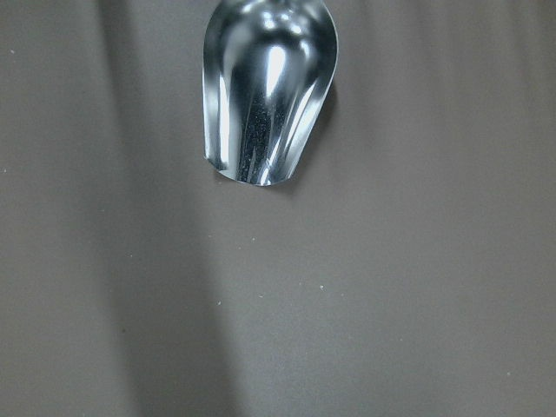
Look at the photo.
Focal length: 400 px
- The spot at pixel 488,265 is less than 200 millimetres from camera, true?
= No.
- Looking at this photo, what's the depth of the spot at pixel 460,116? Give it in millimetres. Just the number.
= 324
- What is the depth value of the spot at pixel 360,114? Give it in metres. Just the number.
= 0.32
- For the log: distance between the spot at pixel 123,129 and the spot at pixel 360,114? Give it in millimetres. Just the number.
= 191
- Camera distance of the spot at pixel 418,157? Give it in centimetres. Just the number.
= 33
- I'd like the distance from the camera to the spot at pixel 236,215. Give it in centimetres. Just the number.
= 33
